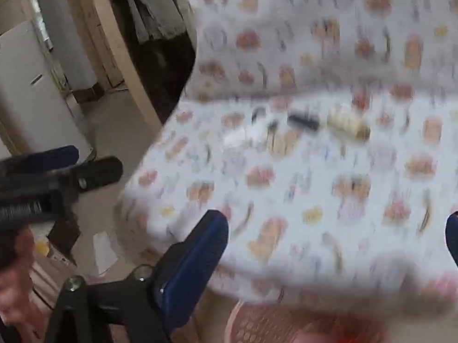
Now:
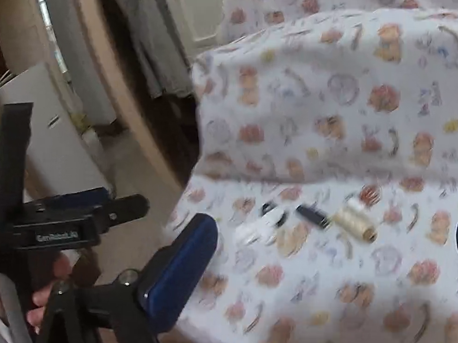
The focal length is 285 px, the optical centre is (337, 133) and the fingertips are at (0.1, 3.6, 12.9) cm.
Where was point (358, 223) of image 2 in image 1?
[352, 122]
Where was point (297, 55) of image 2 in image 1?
out of view
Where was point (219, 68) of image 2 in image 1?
out of view
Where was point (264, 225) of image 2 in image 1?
[254, 131]
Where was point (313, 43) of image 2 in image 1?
out of view
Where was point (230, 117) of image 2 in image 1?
[229, 25]
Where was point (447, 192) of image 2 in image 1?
[436, 103]
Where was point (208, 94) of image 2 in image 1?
[209, 4]
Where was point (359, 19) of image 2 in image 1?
out of view
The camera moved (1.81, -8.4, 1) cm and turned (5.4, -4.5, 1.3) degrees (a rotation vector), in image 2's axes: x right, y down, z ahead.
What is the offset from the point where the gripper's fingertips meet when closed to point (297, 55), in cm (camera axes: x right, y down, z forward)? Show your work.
Same point in image 1: out of view, so can't triangulate
Depth by eye ≈ 29.0 cm
Right of the camera ≈ -4.2 cm
Down from the camera ≈ -8.2 cm
From the fingertips = (right, down, depth) - fingertips = (-4.2, -8.2, 29.0) - (0.1, 3.6, 12.9) = (-4.3, -11.8, 16.1) cm
Between the fingers? no
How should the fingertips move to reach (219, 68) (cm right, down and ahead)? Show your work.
Same point in image 1: out of view, so can't triangulate
Depth by eye ≈ 31.5 cm
Right of the camera ≈ -14.3 cm
Down from the camera ≈ -7.8 cm
From the fingertips = (right, down, depth) - fingertips = (-14.3, -7.8, 31.5) - (0.1, 3.6, 12.9) = (-14.4, -11.4, 18.6) cm
Between the fingers? no
